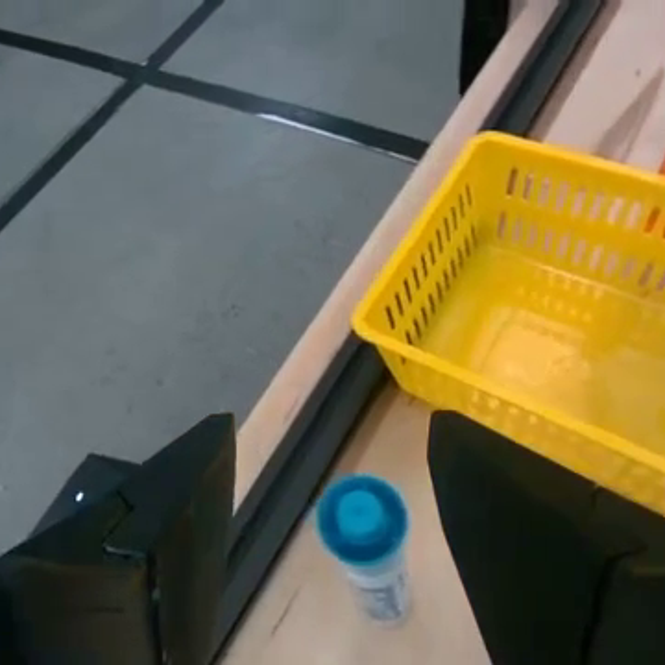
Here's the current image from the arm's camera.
**Robot, how far forward along the approach axis is the dark rail at [316, 444] from your fingertips, in millimetres? Answer in a sentence.**
Depth-wise, along the approach, the dark rail at [316, 444] lies in front of the fingers by 110 millimetres.

**Robot, how far forward along the approach axis is the yellow bin at [614, 377] from your fingertips, in millimetres? Answer in a sentence.**
Depth-wise, along the approach, the yellow bin at [614, 377] lies in front of the fingers by 124 millimetres.

**how much do we translate the arm in the plane normal to the approach direction to target the blue-capped marker at [362, 547]
Give it in millimetres. Answer in a sentence.**
To line the gripper up with the blue-capped marker at [362, 547], it should move 6 millimetres to the right and 25 millimetres down.

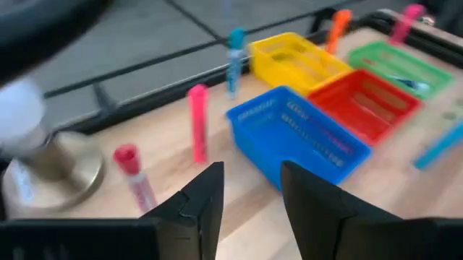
**Robot, how far forward along the approach axis is the red-capped marker at [134, 173] from your fingertips, in millimetres? Answer in a sentence.**
Depth-wise, along the approach, the red-capped marker at [134, 173] lies in front of the fingers by 71 millimetres.

**Robot, how far forward along the approach axis is the blue bin at [304, 133] from your fingertips, in millimetres? Answer in a sentence.**
Depth-wise, along the approach, the blue bin at [304, 133] lies in front of the fingers by 229 millimetres.

**how much do we translate the arm in the plane normal to the approach direction to target the red-capped marker at [134, 173]
Give it in millimetres. Answer in a sentence.**
To line the gripper up with the red-capped marker at [134, 173], it should move 91 millimetres to the left and 41 millimetres down.

